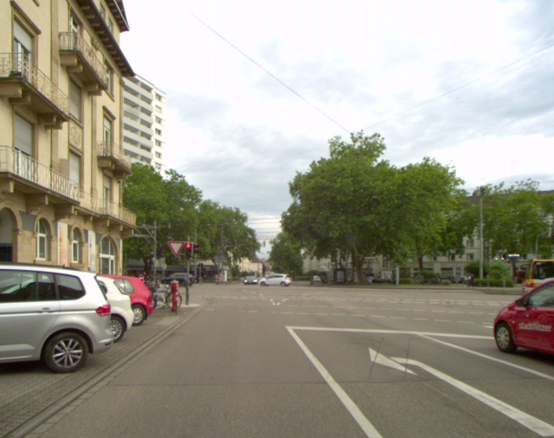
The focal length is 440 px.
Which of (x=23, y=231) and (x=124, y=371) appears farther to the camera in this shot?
(x=23, y=231)

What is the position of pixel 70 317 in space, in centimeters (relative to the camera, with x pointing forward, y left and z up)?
(624, 314, -148)

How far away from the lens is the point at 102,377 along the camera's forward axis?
21.7 ft

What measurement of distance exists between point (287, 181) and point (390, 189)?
78.4 ft

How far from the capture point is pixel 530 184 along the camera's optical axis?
268ft

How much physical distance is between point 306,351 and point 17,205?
13158 millimetres

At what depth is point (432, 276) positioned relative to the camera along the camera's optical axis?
70.8 m

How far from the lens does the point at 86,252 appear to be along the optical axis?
74.4 ft

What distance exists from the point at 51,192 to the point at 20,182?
2.27 m

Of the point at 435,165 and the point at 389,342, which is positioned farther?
the point at 435,165

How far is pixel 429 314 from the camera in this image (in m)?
16.7

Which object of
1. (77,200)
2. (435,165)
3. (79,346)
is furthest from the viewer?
(435,165)

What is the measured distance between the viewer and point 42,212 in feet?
59.1

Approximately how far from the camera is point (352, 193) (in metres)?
55.5

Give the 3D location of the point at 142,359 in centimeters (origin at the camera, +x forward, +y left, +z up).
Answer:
(826, 271, -280)

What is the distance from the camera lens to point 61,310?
6.19 m

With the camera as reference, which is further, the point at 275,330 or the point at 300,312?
the point at 300,312

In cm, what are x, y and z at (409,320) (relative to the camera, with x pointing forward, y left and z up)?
(1452, -434, -343)

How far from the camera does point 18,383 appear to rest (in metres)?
5.91

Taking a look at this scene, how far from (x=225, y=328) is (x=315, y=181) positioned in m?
46.0

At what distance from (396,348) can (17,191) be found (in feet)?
46.5

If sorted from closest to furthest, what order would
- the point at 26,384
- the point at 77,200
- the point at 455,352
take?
1. the point at 26,384
2. the point at 455,352
3. the point at 77,200

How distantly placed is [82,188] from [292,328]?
15.6m
